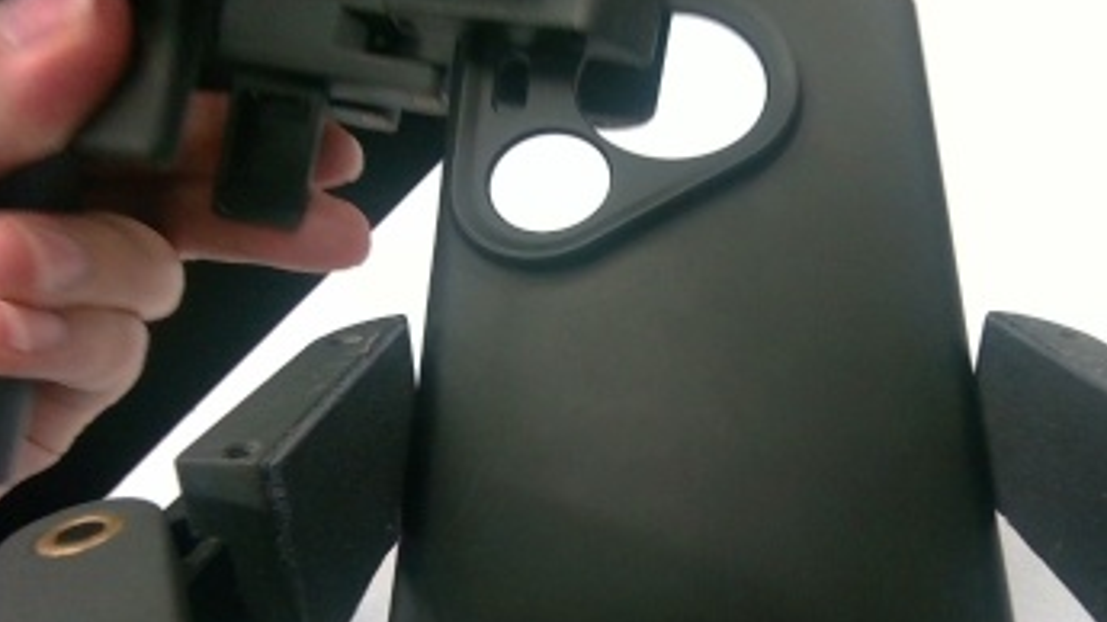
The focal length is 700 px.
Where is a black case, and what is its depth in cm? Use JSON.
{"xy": [697, 578], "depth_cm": 7.8}
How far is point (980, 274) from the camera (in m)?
0.199
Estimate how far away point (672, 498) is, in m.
0.081
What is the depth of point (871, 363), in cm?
8.7
